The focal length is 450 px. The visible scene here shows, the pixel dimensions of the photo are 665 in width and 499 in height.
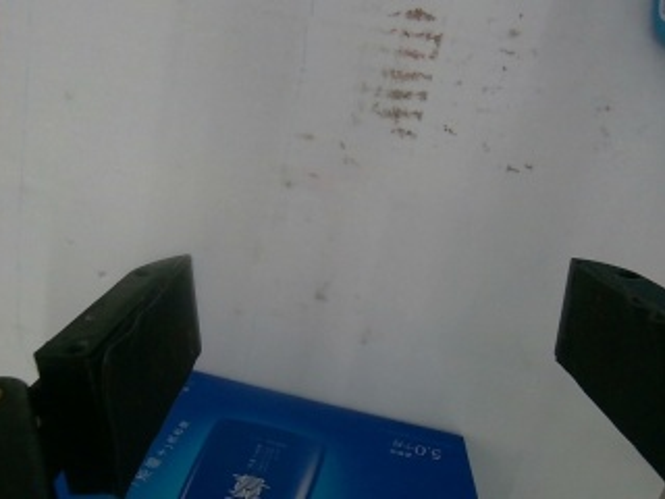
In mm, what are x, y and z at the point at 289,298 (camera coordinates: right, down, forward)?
(-29, 33, 303)

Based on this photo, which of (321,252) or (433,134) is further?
(321,252)

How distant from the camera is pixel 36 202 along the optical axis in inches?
12.27

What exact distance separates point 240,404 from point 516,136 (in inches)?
9.48

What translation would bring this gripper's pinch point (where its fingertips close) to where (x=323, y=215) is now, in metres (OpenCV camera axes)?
(-0.016, -0.029, 0.176)

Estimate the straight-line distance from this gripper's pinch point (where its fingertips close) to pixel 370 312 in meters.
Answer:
0.189

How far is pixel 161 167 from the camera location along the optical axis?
11.64 inches

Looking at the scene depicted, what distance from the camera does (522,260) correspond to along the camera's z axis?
0.920 feet

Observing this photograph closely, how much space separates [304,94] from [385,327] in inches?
6.18

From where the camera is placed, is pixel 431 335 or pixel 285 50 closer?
pixel 285 50

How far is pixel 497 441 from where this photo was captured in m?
0.308

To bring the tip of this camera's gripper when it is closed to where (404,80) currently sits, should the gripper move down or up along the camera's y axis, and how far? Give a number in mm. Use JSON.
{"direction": "up", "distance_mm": 108}

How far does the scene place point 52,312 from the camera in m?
0.329

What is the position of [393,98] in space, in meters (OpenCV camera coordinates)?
(0.037, -0.090, 0.270)

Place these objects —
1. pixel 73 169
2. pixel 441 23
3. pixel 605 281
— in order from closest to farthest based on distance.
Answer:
pixel 605 281 → pixel 441 23 → pixel 73 169

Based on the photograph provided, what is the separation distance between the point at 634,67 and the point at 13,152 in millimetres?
394

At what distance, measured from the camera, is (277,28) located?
27.0 cm

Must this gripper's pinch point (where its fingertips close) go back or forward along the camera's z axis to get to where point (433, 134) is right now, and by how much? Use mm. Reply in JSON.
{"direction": "forward", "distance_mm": 158}

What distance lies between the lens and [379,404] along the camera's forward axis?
1.022 feet

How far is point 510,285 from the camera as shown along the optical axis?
11.19 inches

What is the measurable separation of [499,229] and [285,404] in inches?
7.12

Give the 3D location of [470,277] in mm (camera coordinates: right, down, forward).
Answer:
(88, 18, 286)

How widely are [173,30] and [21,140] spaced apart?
131mm

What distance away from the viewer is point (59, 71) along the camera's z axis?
29.1cm

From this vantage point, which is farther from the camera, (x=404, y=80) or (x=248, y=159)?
(x=248, y=159)

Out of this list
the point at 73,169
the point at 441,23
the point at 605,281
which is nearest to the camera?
the point at 605,281

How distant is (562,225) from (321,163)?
152 millimetres
